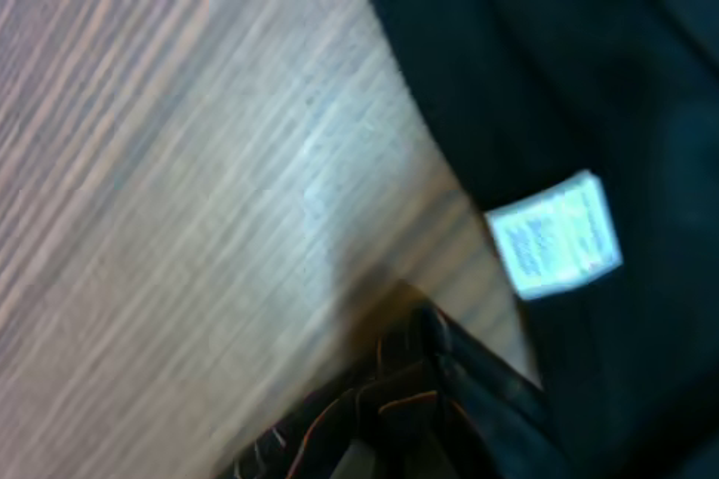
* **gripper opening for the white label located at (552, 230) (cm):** 3.2
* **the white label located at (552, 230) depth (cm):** 13.9
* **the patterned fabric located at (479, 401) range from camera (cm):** 15.4
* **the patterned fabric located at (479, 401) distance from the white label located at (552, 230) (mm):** 58
